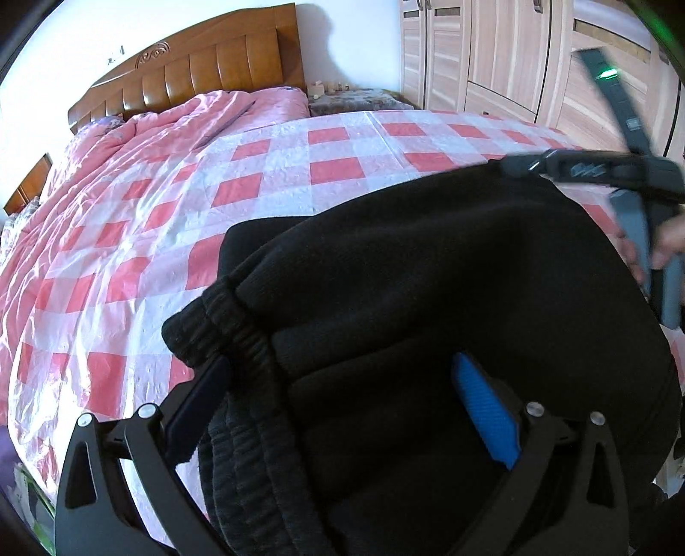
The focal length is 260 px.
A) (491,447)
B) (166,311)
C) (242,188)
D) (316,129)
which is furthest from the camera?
(316,129)

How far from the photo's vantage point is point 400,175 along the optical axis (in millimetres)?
261

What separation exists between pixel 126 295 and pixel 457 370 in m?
0.274

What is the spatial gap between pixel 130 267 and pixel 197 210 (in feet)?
0.329

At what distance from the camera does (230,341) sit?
0.101 metres

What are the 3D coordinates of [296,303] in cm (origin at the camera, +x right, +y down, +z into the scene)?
(-1.8, 0.9, 10.4)

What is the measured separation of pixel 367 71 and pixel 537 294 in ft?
5.875

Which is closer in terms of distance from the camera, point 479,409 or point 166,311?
point 479,409

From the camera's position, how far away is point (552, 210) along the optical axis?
0.134m

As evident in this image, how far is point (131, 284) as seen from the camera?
7.90 inches

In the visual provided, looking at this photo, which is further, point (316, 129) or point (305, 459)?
point (316, 129)

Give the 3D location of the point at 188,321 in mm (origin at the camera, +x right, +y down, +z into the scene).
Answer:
(-68, 18, 102)

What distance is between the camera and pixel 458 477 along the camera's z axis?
71mm

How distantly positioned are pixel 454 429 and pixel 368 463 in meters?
0.036

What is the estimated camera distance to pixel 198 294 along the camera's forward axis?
189mm

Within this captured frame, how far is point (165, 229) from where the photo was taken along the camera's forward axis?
0.247m

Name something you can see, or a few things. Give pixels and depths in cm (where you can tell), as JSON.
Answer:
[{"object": "checked bedcover", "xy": [274, 179], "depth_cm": 27.7}, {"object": "ribbed waistband", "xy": [239, 341], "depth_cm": 10.1}, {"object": "wardrobe", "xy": [514, 60]}, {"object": "black pants", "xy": [427, 300], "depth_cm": 10.1}]

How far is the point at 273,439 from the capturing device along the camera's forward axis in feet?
0.274
